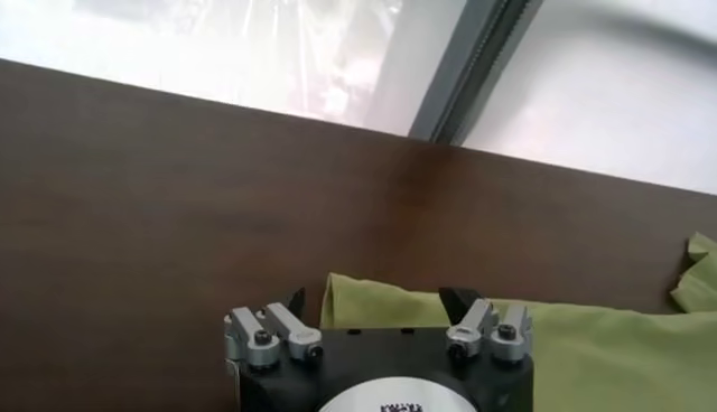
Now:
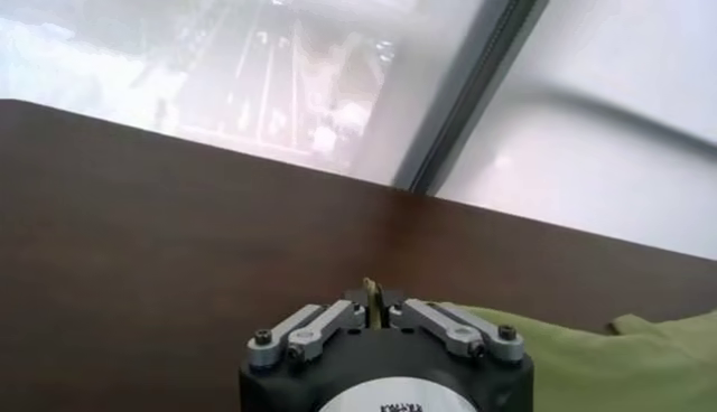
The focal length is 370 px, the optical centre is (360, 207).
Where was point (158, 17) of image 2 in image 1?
out of view
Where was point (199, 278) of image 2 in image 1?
[185, 258]
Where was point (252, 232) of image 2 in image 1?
[248, 200]
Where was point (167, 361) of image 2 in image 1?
[146, 362]
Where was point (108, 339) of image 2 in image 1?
[71, 340]
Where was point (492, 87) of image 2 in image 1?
[522, 21]
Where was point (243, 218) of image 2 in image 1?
[237, 185]
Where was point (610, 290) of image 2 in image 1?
[667, 250]
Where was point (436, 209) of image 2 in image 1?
[462, 166]
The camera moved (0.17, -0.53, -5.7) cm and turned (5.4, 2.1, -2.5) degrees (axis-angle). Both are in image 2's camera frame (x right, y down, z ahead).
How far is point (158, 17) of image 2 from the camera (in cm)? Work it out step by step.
Same point in image 1: out of view, so can't triangulate
Depth ≈ 46.1 cm
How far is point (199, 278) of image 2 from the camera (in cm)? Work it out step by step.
Same point in image 1: (185, 258)
Lens distortion: small
Without the rotation = (185, 258) rotated by (-5.4, -2.1, 2.5) degrees = (162, 287)
Parallax in x = 162 - 199 = -37 px
Pixels from centre = 162 - 360 = -198 px
Depth = (focal length * move right - pixels from centre * move ahead) / parallax = (370 * 0.17 - (-198) * (-5.7)) / (-37) = (62.9 - 1128.6) / (-37) = -1065.7 / (-37) = 28.8 cm
